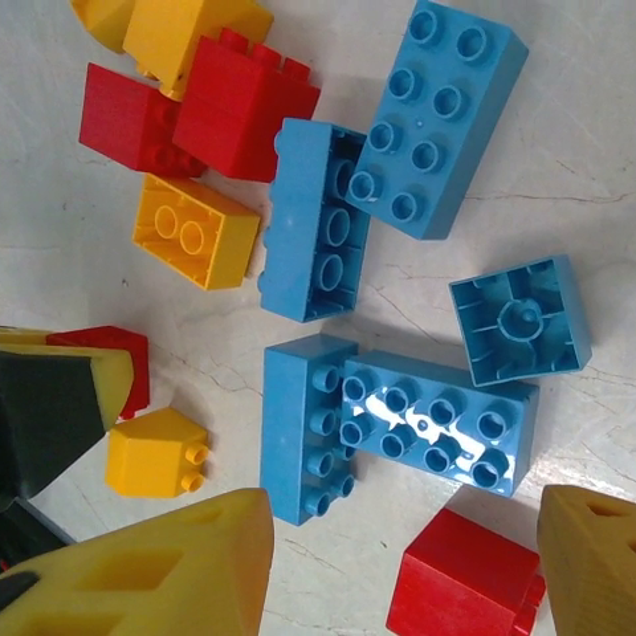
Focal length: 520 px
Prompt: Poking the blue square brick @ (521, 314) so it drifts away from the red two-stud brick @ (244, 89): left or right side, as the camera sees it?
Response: left

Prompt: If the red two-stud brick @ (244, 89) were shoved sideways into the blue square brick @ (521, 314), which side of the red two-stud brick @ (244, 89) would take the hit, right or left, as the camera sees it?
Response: right

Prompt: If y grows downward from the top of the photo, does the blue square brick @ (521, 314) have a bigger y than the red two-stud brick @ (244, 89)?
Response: yes

